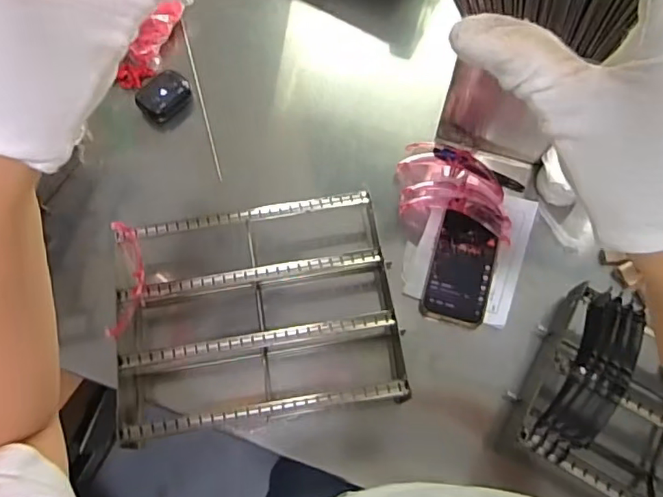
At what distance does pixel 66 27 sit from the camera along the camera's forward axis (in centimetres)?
18.4

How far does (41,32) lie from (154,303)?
19.11 inches

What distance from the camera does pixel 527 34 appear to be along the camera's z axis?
0.651 ft

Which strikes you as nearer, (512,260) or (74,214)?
(512,260)

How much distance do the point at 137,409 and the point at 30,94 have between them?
0.501m

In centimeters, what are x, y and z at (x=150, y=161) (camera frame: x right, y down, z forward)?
(-25.3, -12.2, 76.0)

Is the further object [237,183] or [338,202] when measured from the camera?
[237,183]

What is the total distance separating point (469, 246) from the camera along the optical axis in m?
0.671

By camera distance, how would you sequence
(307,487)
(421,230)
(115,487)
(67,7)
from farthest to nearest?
(115,487) → (421,230) → (307,487) → (67,7)

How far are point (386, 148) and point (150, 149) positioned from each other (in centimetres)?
33.3

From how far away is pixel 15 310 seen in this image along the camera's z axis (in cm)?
26.4

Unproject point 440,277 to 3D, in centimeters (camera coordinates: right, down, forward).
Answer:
(13.1, 3.5, 65.5)

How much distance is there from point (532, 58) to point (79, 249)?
2.376 feet

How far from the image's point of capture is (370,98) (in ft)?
2.555

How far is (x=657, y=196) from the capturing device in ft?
0.662

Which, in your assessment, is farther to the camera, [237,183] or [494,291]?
[237,183]

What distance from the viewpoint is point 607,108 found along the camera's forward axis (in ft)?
0.627

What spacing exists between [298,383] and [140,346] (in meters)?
0.195

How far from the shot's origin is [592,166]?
207 mm

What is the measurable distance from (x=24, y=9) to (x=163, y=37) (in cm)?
67.7

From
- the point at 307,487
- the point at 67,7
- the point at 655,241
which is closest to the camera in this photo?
the point at 67,7

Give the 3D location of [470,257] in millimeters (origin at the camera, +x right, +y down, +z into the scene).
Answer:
(169, 10, 666)

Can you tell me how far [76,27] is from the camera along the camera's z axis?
0.614 feet
